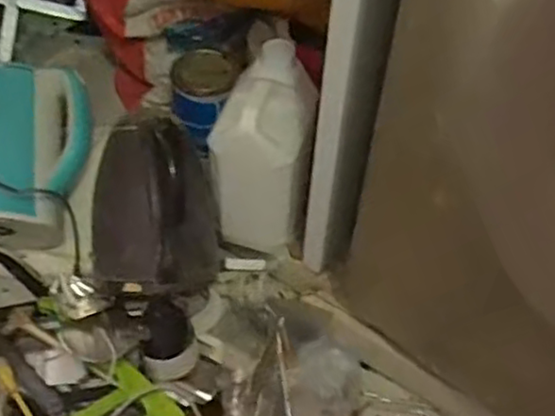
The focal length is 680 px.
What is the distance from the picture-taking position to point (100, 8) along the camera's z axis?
979 mm

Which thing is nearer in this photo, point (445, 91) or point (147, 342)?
point (445, 91)

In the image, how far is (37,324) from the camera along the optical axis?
2.656 feet

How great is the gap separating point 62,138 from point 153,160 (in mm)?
190

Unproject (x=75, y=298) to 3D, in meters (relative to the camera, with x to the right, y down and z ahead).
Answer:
(-0.246, 0.110, 0.807)

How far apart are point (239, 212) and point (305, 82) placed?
0.585 feet

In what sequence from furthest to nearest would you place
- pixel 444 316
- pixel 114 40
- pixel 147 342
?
pixel 114 40
pixel 147 342
pixel 444 316

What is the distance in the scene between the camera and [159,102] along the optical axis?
3.390 ft

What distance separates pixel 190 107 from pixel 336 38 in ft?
1.30

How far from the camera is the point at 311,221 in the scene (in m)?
0.82

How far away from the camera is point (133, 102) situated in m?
1.11

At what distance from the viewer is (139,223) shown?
0.79m

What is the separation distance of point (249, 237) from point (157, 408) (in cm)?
26.1

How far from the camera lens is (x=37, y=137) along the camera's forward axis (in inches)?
34.83

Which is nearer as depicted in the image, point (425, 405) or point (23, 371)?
point (23, 371)

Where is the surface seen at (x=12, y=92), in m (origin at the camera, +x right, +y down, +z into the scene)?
(-0.366, -0.159, 0.921)

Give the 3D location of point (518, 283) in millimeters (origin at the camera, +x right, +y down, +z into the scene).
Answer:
(196, 63, 570)

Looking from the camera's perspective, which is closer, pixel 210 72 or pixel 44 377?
pixel 44 377

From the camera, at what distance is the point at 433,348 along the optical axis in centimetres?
74.6

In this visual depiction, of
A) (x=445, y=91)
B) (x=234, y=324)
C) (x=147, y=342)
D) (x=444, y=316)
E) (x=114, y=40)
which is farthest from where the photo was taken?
(x=114, y=40)

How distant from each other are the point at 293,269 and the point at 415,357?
0.673ft

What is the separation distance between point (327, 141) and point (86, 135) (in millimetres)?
373

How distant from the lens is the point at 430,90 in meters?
0.54
